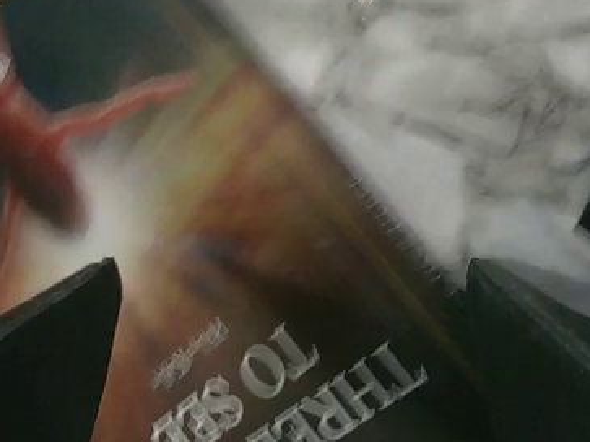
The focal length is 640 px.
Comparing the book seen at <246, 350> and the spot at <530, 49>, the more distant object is the book seen at <246, 350>.
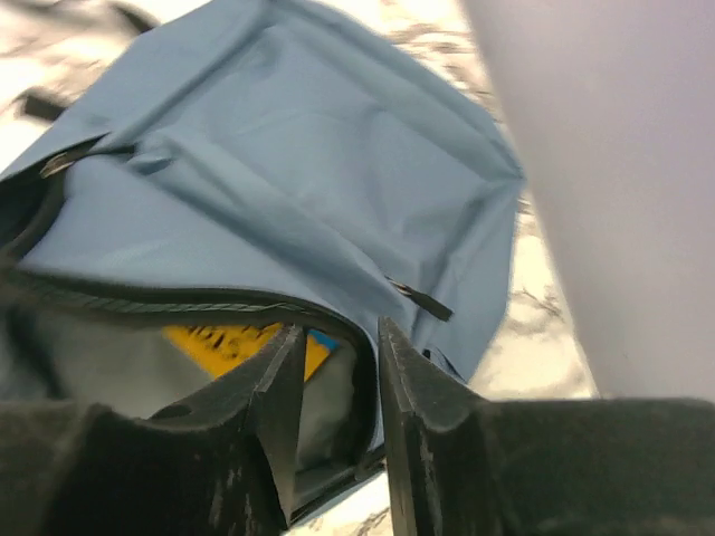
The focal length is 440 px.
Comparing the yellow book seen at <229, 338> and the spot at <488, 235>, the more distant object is the spot at <488, 235>.
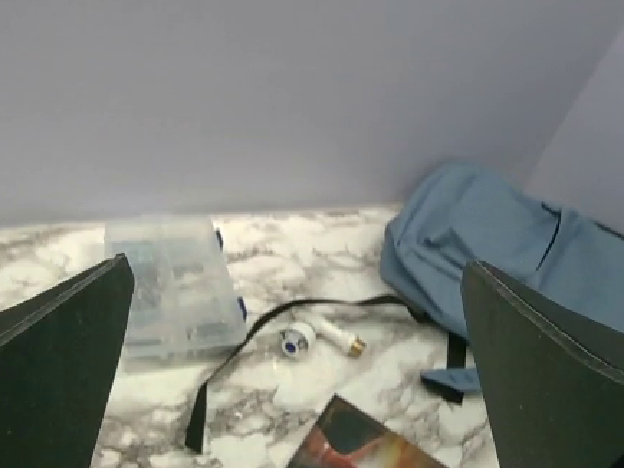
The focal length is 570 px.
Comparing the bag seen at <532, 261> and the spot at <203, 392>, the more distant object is the bag seen at <532, 261>.
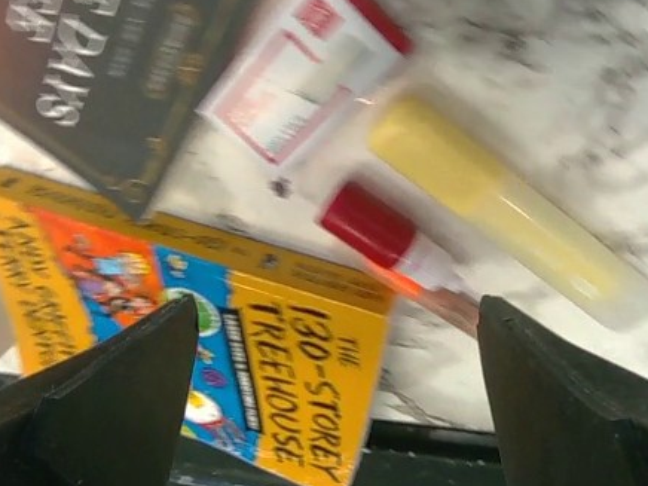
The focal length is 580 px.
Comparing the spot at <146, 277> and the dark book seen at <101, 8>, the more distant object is the spot at <146, 277>.
